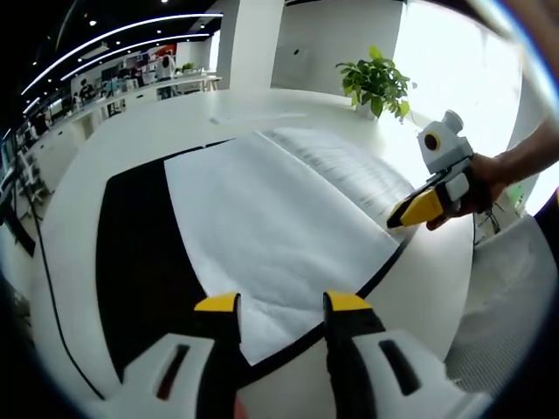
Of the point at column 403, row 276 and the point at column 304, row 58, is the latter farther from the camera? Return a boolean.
True
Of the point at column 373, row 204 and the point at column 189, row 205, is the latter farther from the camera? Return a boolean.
False
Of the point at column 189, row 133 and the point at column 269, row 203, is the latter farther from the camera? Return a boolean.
False
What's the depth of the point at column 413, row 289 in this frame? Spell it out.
Fourteen centimetres.
